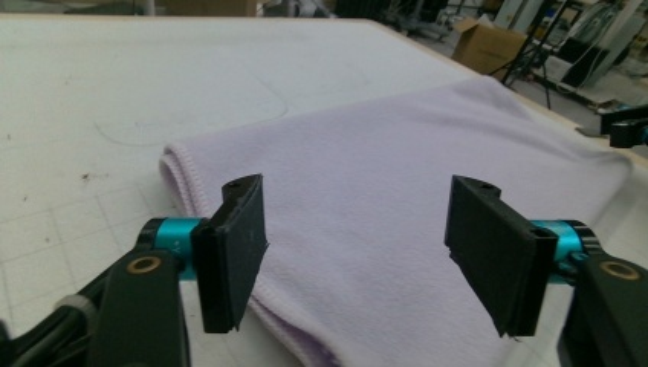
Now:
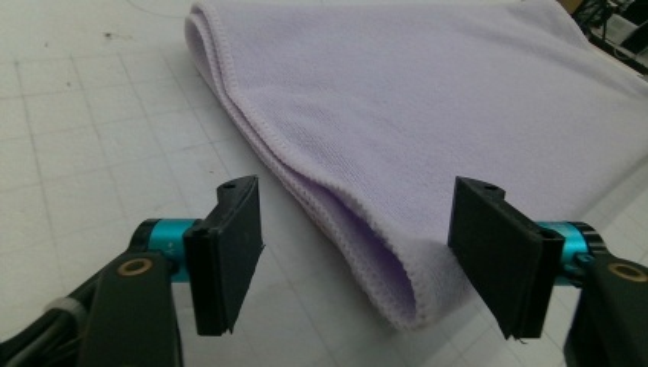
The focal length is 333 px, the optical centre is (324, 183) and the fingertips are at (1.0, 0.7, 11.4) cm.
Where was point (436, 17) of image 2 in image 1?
[392, 110]
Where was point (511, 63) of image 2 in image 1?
[465, 143]
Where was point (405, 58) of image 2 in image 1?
[369, 157]
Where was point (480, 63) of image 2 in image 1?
[437, 148]
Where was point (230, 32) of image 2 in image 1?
[201, 170]
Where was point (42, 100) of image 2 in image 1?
[20, 264]
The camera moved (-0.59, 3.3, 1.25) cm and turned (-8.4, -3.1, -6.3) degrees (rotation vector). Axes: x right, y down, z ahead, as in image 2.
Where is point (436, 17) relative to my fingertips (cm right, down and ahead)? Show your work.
Same point in image 1: (392, 110)
Lens distortion: small
Without the rotation = (392, 110) rotated by (8.4, 3.1, 6.3) degrees = (425, 65)
Disparity in y = 65 - 17 = 48 px
Pixels from centre = 65 - 183 = -118 px
Depth = (focal length × move down - pixels from centre × move ahead) / disparity = (333 × 3.3 - (-118) × 1.25) / 48 = (1098.9 - (-147.5)) / 48 = 1246.4 / 48 = 26.0 cm
Right of the camera = (x - centre x) × depth / focal length = (436 - 324) × 26.0 / 333 = 8.7 cm
Down from the camera = (y - centre y) × depth / focal length = (17 - 183) × 26.0 / 333 = -13.0 cm
From the fingertips = (right, down, depth) - fingertips = (8.7, -13.0, 26.0) - (1.0, 0.7, 11.4) = (7.7, -13.7, 14.6) cm
If I closed now, would that point be between the fingertips? no
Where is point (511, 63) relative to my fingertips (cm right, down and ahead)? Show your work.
Same point in image 1: (465, 143)
Lens distortion: small
Without the rotation = (465, 143) rotated by (8.4, 3.1, 6.3) degrees = (497, 108)
Disparity in y = 108 - 63 = 45 px
Pixels from centre = 108 - 183 = -75 px
Depth = (focal length × move down - pixels from centre × move ahead) / disparity = (333 × 3.3 - (-75) × 1.25) / 45 = (1098.9 - (-93.75)) / 45 = 1192.65 / 45 = 26.5 cm
Right of the camera ≈ 15.1 cm
Down from the camera ≈ -9.6 cm
From the fingertips = (right, down, depth) - fingertips = (15.1, -9.6, 26.5) - (1.0, 0.7, 11.4) = (14.1, -10.3, 15.1) cm
If I closed now, would that point be between the fingertips? no
